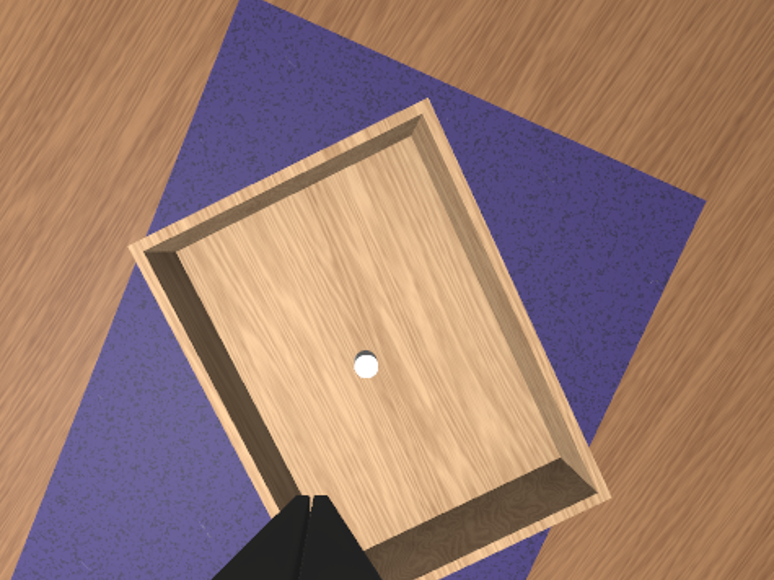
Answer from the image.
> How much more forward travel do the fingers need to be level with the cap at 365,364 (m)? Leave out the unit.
0.191
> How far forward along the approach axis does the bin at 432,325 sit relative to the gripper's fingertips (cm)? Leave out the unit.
20.4
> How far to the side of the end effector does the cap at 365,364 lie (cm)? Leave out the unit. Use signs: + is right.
2.2
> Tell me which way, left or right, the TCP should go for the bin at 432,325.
right
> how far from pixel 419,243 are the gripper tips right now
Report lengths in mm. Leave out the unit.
227
